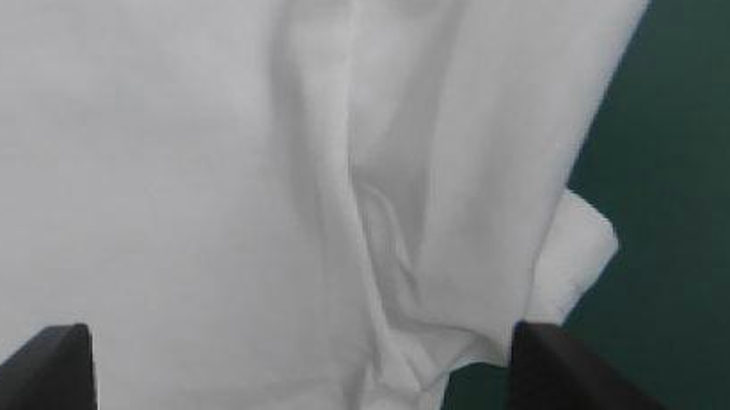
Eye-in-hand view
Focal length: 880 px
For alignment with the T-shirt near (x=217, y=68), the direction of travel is left.
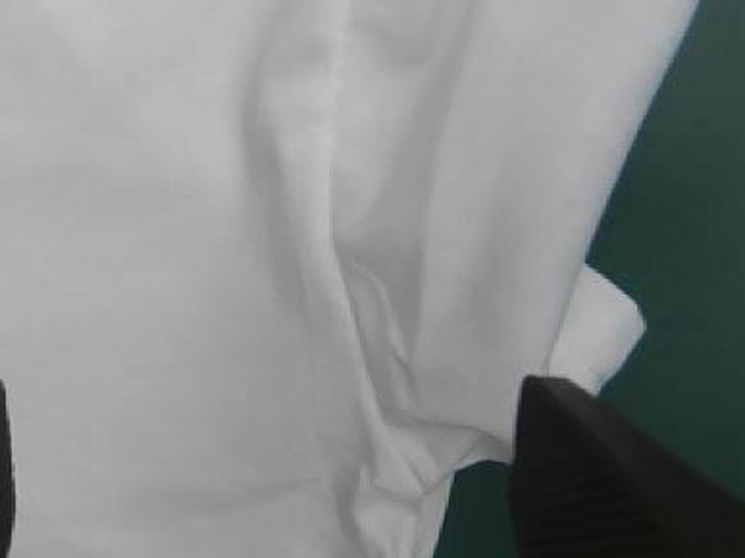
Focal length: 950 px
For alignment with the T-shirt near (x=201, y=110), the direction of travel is left.
